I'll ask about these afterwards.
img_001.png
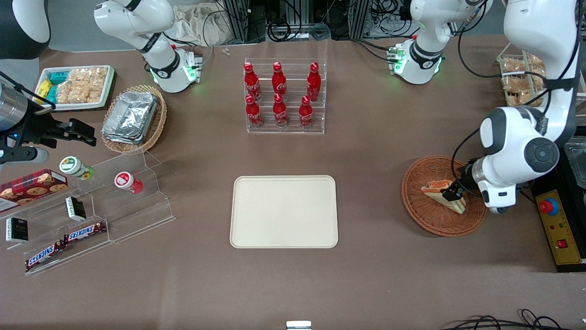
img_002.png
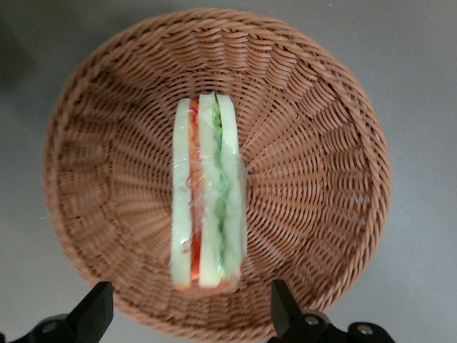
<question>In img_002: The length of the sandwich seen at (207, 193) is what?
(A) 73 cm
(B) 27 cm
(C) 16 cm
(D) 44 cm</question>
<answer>C</answer>
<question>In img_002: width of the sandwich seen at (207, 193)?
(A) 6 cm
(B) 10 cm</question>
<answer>A</answer>
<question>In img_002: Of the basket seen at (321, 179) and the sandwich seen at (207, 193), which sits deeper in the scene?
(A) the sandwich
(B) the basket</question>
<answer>B</answer>
